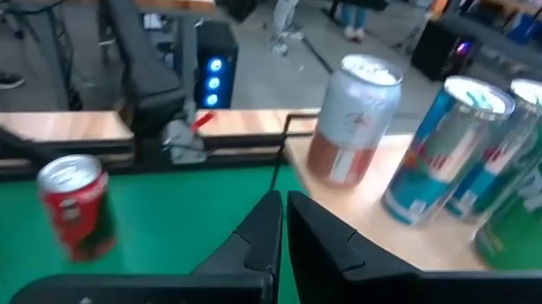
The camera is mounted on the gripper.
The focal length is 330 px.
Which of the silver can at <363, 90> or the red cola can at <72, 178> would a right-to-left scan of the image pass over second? the red cola can
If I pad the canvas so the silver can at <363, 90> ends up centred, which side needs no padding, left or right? left
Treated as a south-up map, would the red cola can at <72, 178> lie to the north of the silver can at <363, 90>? yes
